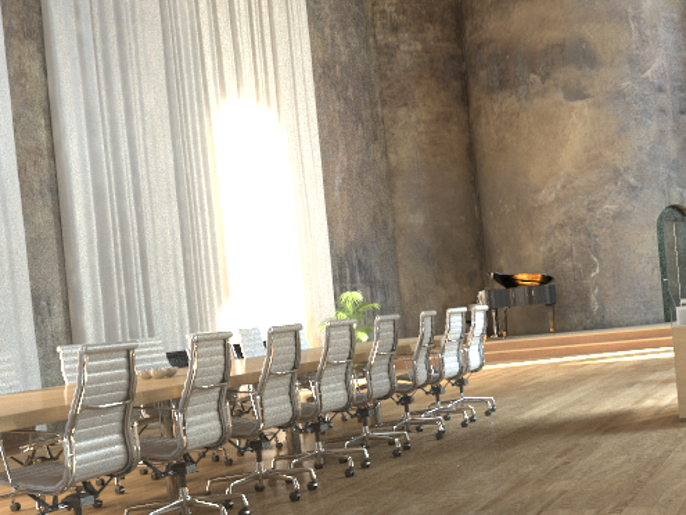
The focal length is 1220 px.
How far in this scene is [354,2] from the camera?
24.6 metres

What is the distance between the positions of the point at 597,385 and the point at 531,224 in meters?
10.9

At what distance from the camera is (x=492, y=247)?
25.4 metres

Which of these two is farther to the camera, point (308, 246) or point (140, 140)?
point (308, 246)

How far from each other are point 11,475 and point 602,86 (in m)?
19.7

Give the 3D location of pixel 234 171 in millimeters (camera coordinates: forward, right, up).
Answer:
(18342, -1588, 1257)

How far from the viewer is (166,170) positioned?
653 inches

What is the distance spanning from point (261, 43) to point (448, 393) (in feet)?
25.5

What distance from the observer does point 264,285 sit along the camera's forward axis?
61.6 feet

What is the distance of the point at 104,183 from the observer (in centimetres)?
1503

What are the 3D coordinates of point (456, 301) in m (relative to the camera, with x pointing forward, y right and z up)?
(25.62, 2.40, -0.94)

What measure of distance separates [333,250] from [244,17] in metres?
4.72

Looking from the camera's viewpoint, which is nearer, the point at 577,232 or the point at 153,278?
the point at 153,278

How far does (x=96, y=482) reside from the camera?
8735mm

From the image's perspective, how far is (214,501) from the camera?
6.48 m

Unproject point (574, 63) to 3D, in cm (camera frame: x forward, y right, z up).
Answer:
(2376, 450, 375)

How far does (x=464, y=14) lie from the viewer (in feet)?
85.2

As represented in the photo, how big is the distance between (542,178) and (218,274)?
8.85 meters

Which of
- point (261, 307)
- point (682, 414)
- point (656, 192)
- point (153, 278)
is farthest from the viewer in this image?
point (656, 192)

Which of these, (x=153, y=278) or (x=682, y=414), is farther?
(x=153, y=278)

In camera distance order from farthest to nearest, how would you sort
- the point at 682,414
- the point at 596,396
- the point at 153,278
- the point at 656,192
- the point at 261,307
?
the point at 656,192, the point at 261,307, the point at 153,278, the point at 596,396, the point at 682,414

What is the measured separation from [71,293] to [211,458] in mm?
5384

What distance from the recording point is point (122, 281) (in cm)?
1517
